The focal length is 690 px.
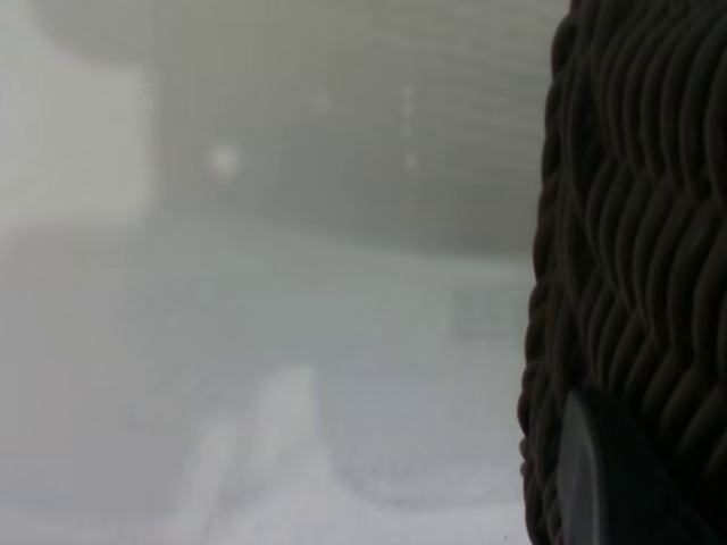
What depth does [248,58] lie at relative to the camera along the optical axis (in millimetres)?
220

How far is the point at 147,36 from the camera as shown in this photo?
0.694 ft

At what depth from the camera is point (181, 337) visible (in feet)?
0.765

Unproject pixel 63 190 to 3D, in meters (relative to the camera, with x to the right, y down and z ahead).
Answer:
(-0.094, -0.028, 0.215)

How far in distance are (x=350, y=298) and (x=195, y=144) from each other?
0.240 ft

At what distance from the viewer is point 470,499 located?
0.907 feet

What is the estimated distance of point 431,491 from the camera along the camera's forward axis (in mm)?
271

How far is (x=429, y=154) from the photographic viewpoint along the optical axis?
242 mm

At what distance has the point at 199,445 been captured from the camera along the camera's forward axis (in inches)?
9.57

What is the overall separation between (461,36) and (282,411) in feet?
0.472

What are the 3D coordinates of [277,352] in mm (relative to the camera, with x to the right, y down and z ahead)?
(-33, 25, 243)

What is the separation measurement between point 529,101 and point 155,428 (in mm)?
172

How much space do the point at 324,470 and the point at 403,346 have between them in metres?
0.054

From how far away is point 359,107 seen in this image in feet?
0.761

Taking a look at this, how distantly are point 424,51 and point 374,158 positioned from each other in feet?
0.127

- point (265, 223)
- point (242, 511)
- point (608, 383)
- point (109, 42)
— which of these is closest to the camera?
point (608, 383)

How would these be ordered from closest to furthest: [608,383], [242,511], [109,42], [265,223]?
[608,383], [109,42], [265,223], [242,511]

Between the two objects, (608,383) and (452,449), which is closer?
(608,383)

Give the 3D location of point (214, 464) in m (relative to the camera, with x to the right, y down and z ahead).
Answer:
(-0.055, 0.065, 0.246)

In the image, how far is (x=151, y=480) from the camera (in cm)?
24.1

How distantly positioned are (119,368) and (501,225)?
0.464 ft

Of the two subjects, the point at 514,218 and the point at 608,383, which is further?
the point at 514,218

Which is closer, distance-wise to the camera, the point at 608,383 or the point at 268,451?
the point at 608,383
